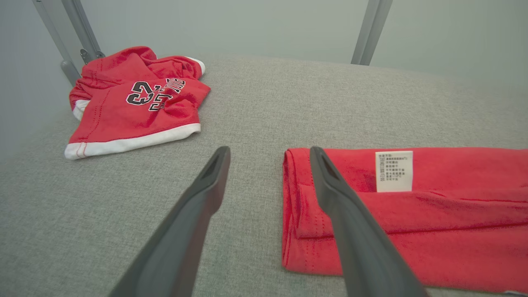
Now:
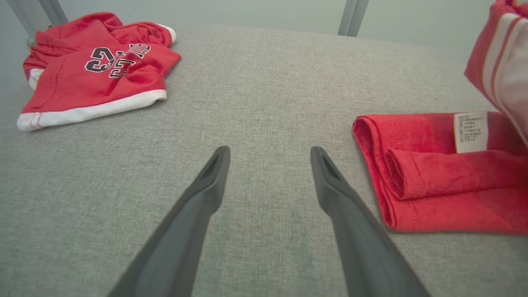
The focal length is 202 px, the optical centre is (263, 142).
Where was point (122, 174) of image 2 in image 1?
[162, 205]
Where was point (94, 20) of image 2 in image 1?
[131, 53]
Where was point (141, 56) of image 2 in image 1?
[177, 91]
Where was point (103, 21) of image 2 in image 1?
[139, 54]
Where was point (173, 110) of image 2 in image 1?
[206, 142]
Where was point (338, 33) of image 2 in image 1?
[351, 61]
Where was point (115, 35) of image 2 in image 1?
[152, 69]
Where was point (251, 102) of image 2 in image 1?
[278, 135]
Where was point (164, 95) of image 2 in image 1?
[199, 128]
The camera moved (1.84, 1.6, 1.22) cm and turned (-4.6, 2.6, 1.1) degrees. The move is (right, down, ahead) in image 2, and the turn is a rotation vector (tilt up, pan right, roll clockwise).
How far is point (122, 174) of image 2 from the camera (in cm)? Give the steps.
Match in image 1: (162, 205)
Lens distortion: small
Without the rotation = (162, 205) rotated by (4.6, -2.6, -1.1) degrees = (154, 191)
Disparity in x = 154 − 122 = 32 px
Pixels from centre = 154 − 263 = -109 px
Depth = (focal length × move right − pixels from centre × move ahead) ÷ disparity = (202 × 1.84 − (-109) × 1.22) ÷ 32 = (371.68 − (-132.98)) ÷ 32 = 504.66 ÷ 32 = 15.8 cm
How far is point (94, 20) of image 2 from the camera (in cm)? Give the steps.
Match in image 1: (131, 53)
Lens distortion: too large to triangulate
Depth ≈ 26.3 cm
